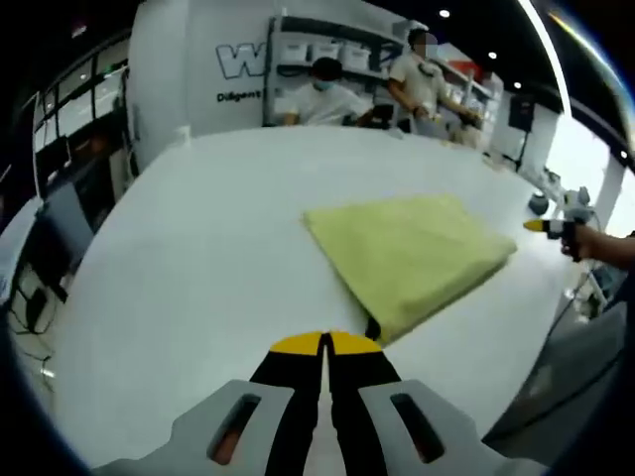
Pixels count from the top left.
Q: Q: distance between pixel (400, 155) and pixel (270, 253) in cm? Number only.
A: 68
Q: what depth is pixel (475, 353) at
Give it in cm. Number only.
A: 16
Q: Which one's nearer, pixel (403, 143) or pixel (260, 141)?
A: pixel (260, 141)
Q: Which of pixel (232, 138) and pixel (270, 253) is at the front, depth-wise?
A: pixel (270, 253)
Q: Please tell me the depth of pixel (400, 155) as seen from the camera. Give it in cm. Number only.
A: 73
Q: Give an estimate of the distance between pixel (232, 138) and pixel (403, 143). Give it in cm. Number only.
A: 81
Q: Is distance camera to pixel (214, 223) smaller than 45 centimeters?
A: Yep
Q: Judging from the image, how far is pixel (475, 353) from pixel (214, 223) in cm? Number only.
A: 40
